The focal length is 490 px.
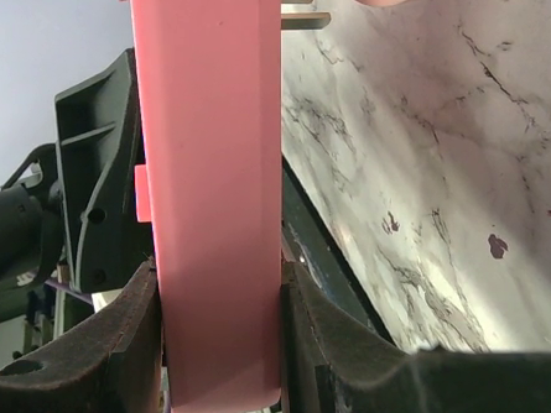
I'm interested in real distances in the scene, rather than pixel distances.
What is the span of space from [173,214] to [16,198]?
24.0 cm

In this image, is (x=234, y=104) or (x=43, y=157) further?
(x=43, y=157)

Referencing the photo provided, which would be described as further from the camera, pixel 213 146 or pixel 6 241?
pixel 6 241

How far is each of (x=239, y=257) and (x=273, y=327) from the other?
0.84 inches

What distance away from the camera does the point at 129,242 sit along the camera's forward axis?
9.55 inches

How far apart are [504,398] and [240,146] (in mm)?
76

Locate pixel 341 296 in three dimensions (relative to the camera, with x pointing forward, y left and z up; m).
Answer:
(0.394, -0.052, -0.072)

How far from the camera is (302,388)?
9.3 centimetres

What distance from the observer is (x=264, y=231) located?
0.357ft

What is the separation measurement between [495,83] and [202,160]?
0.253ft

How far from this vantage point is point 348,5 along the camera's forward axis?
0.640ft

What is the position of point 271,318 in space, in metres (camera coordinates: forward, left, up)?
(0.118, 0.001, -0.027)

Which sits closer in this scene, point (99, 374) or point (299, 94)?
point (99, 374)

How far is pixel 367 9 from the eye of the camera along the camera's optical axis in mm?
180

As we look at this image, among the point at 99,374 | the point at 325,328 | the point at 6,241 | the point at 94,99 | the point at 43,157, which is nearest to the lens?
the point at 99,374

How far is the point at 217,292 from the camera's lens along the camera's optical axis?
113 mm

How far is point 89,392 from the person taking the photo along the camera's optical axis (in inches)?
2.58

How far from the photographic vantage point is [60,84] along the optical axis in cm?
76.9

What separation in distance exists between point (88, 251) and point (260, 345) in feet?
0.465

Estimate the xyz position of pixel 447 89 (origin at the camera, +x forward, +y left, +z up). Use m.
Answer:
(0.146, -0.051, 0.035)

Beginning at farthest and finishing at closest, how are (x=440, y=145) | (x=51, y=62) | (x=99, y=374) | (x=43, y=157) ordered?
(x=51, y=62)
(x=43, y=157)
(x=440, y=145)
(x=99, y=374)

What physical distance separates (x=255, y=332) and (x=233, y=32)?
0.069 metres

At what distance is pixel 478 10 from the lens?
0.397 ft
